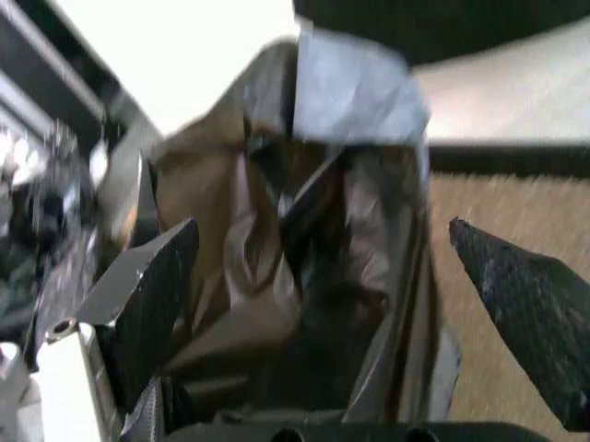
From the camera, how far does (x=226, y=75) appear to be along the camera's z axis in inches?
21.02

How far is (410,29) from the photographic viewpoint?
30.6 cm

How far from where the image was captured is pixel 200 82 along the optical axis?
58.1 cm

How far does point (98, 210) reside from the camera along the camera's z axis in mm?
909

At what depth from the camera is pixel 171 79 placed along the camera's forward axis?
624mm

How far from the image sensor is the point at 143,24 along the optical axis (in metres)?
0.550

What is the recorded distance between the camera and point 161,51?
0.576 m

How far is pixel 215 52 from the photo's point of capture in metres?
0.508
